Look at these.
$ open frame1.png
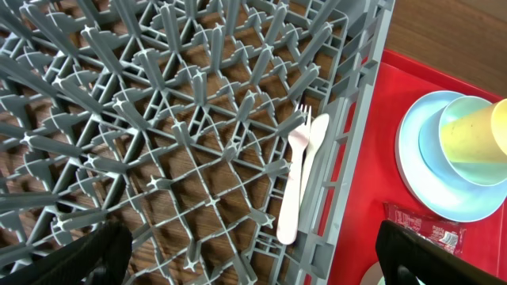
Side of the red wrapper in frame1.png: right.
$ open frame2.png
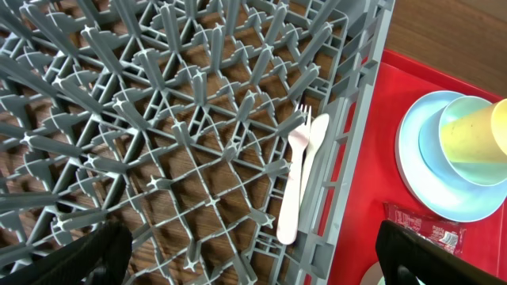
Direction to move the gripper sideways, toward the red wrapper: right.
